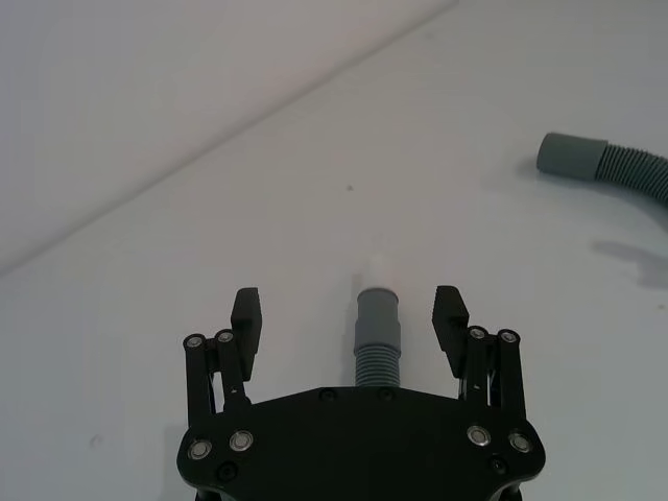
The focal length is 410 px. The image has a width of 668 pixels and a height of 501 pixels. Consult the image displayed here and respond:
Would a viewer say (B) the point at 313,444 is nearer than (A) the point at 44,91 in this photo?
Yes

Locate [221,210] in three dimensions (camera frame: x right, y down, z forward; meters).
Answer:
(-0.107, -0.040, 0.394)

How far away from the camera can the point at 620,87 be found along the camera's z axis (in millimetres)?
437

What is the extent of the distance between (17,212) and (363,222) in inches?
11.55

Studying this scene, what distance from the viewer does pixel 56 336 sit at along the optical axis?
320 mm

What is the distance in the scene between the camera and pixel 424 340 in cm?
27.0

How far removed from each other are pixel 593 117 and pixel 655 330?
0.240 metres

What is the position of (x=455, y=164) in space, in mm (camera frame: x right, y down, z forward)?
(116, -83, 389)

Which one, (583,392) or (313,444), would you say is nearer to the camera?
(313,444)

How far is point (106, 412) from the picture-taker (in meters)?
0.273

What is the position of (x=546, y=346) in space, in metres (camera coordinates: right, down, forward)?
(0.136, 0.060, 0.260)

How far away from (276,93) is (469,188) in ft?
0.786

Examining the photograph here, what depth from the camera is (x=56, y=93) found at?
0.323m

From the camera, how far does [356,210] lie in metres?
0.369

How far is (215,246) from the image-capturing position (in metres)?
0.363

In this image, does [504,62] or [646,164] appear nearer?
[646,164]

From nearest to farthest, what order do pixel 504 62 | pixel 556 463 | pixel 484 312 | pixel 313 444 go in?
pixel 313 444 → pixel 556 463 → pixel 484 312 → pixel 504 62

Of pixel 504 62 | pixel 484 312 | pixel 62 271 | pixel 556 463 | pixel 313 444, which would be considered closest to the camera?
pixel 313 444

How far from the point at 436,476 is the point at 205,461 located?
0.052 meters

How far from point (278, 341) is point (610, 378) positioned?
0.686 feet

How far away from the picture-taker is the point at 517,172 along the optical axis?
37.1cm

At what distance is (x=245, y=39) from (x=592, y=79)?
1.247 feet

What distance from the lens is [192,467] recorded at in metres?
0.092
